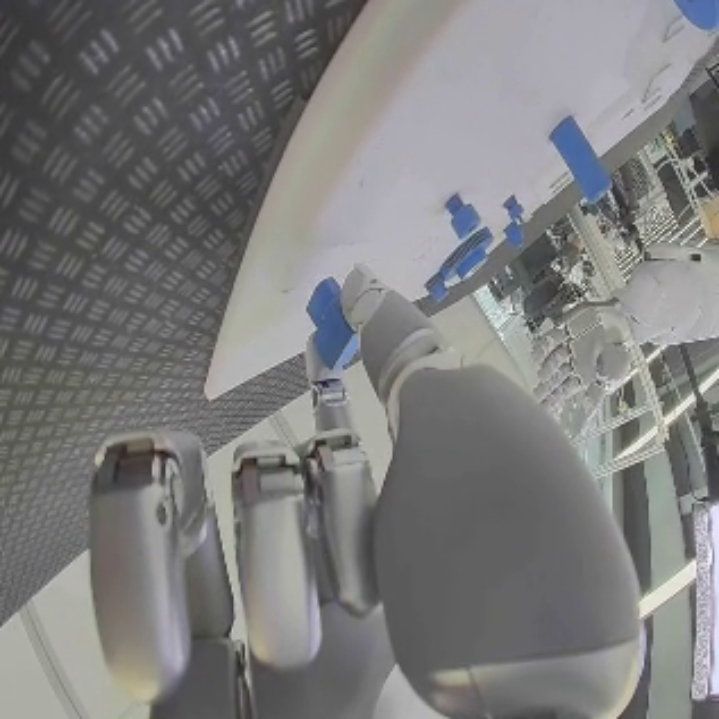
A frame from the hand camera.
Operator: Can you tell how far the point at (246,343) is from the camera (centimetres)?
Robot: 16.0 cm.
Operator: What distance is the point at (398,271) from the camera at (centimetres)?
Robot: 21.8 cm.
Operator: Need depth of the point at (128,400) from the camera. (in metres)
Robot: 0.121 m.
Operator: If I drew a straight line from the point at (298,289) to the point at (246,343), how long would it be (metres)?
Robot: 0.039 m.
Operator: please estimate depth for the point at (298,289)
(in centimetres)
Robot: 14.6 cm.
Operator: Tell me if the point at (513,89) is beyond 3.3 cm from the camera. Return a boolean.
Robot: True
